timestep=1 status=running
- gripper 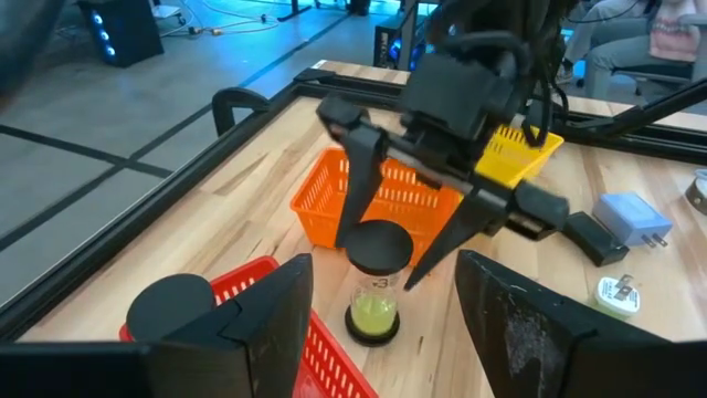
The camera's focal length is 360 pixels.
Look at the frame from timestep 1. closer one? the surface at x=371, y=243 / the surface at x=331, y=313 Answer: surface at x=371, y=243
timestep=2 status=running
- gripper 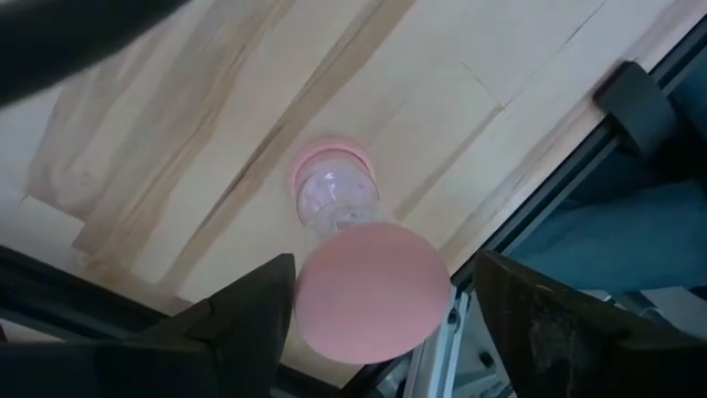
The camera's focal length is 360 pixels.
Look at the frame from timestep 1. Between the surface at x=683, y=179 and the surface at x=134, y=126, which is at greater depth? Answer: surface at x=134, y=126
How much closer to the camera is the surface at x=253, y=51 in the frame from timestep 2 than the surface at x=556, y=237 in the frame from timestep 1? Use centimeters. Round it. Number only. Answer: 23
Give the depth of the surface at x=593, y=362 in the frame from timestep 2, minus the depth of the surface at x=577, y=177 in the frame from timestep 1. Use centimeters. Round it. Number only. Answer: -41
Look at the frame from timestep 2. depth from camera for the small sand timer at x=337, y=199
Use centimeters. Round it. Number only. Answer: 15
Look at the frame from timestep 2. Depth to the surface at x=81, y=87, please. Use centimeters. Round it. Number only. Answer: 15
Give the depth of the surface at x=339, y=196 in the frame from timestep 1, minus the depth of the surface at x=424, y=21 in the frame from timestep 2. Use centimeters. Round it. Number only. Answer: 27
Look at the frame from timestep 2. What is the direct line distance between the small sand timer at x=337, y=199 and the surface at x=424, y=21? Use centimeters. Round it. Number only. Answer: 9
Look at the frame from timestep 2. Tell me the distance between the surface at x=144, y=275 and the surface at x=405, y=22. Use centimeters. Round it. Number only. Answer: 18
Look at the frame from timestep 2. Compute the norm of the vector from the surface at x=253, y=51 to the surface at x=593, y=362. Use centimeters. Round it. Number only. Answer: 16
